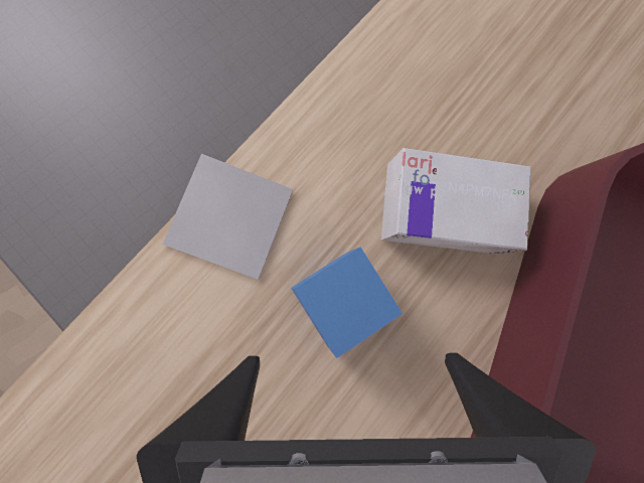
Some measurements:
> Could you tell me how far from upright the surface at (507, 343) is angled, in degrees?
0
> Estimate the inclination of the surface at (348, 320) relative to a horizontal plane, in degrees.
0
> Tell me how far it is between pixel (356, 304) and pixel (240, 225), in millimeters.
74
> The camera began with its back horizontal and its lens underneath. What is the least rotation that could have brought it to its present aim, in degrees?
9
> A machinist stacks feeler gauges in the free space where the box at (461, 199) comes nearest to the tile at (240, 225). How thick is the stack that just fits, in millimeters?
51
